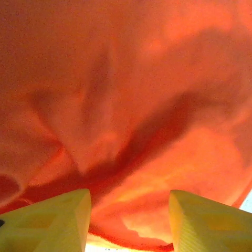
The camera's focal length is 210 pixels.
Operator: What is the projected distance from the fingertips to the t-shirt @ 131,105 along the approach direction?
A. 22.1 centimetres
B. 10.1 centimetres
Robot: B. 10.1 centimetres
